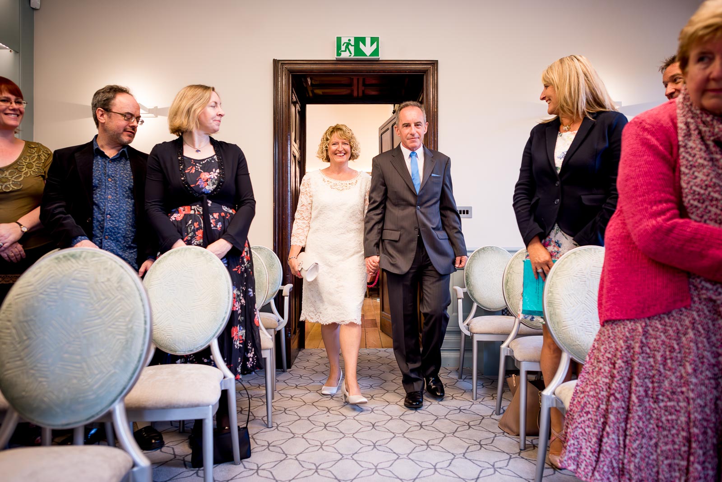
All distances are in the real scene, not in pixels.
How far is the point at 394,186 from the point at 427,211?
0.25m

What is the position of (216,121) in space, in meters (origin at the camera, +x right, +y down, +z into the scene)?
(-0.68, -0.56, 2.24)

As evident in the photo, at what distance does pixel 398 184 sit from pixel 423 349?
3.40ft

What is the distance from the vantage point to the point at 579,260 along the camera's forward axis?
164 cm

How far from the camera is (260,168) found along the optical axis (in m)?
3.95

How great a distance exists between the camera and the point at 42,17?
12.7 feet

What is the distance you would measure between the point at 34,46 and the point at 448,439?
14.1ft

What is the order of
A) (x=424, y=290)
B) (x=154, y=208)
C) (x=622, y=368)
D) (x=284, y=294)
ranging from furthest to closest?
(x=284, y=294), (x=424, y=290), (x=154, y=208), (x=622, y=368)

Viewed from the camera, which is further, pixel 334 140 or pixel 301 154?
pixel 301 154

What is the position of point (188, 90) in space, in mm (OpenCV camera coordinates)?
(-810, -708, 2252)

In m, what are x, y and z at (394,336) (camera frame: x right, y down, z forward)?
(0.20, 0.59, 2.95)

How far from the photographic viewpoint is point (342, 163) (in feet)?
10.3

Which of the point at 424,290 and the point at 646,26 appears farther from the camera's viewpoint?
the point at 646,26

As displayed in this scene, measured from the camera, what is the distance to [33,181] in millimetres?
2408

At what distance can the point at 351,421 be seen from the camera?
2617 millimetres

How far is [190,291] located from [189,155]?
73cm

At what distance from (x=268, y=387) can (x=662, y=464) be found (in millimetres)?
1924

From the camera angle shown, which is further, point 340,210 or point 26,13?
point 26,13

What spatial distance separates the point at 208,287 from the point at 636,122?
1.45 m

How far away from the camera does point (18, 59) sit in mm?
3711

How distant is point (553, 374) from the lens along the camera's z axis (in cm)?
191

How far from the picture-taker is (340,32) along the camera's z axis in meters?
3.93

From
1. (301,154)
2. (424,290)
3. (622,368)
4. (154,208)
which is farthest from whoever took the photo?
(301,154)
